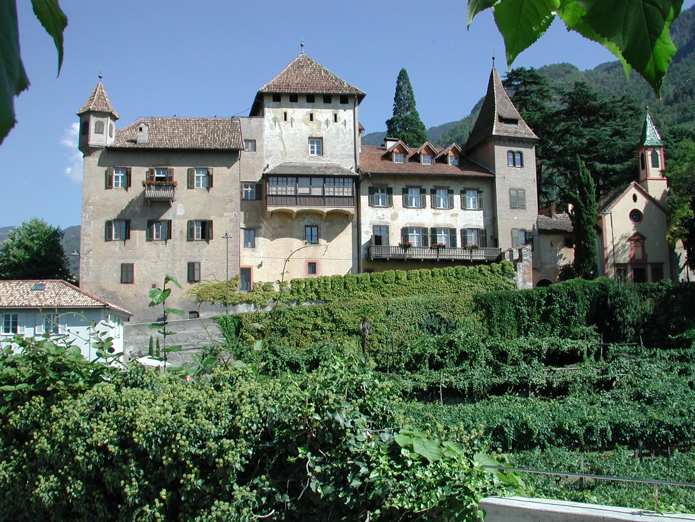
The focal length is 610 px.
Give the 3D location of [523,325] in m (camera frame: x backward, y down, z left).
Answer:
(-31.69, 3.33, -9.09)

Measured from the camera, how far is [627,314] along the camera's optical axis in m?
31.2

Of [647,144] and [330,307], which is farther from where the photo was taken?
[647,144]

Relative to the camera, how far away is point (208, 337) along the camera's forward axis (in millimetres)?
31906

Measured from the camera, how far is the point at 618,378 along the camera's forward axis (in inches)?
996

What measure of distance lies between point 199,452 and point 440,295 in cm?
2754

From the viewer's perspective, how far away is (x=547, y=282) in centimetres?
4025

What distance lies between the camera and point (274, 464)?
6973 millimetres

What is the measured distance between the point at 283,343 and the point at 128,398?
2262 centimetres

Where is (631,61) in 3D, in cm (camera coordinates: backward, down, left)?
(-134, -44, -62)

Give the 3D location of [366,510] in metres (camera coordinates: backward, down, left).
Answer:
(-6.24, 2.54, -0.20)

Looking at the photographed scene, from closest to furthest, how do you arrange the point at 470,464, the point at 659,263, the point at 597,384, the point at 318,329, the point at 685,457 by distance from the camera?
the point at 470,464, the point at 685,457, the point at 597,384, the point at 318,329, the point at 659,263

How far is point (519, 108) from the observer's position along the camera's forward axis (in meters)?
53.7

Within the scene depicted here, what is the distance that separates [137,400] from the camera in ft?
24.4

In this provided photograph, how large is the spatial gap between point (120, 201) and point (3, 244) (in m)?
13.4

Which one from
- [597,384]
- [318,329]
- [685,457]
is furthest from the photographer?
[318,329]

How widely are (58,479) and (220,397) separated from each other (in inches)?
89.2

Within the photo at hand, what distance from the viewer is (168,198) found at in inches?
1437

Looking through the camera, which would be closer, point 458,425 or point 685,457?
point 458,425

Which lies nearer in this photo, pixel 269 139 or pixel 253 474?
pixel 253 474

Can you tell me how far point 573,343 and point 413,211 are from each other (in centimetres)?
1436

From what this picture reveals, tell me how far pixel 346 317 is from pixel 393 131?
31778mm

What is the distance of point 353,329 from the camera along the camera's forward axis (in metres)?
31.0
